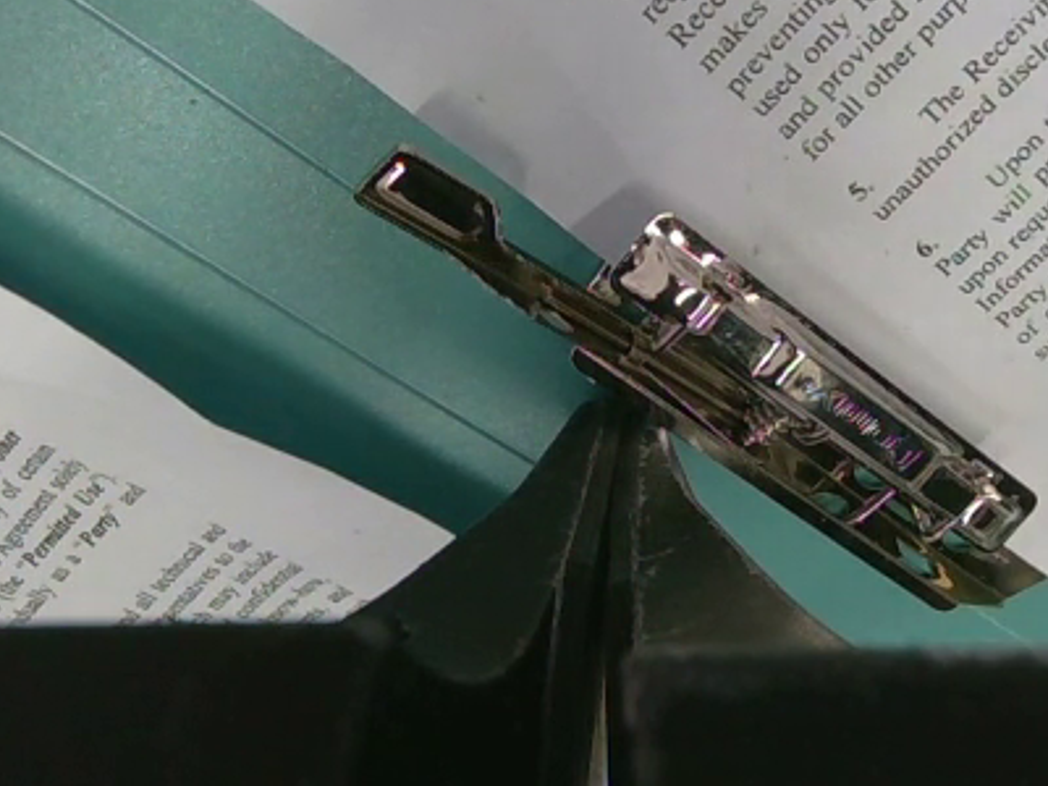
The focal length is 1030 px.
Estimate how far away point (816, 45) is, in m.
0.124
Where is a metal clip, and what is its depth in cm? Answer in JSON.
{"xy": [674, 323], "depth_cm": 13.0}
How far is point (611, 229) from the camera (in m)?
0.134
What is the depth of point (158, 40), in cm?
11.7
